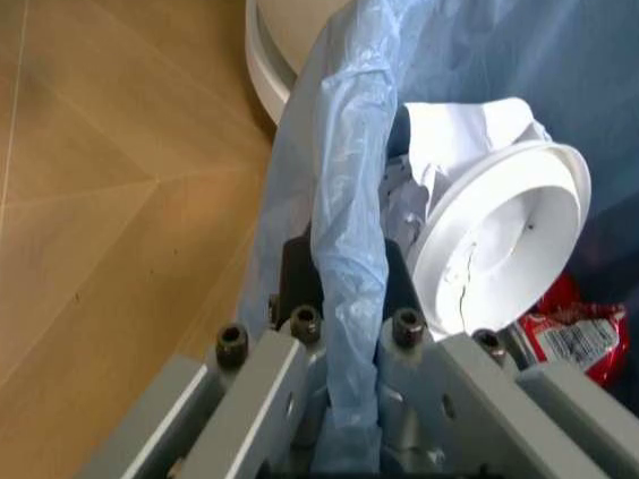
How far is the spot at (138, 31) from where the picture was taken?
23.2 inches

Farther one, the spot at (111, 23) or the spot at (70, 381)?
The spot at (111, 23)

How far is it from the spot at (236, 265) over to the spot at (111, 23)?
15.4 inches

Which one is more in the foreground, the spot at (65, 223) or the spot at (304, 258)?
The spot at (304, 258)

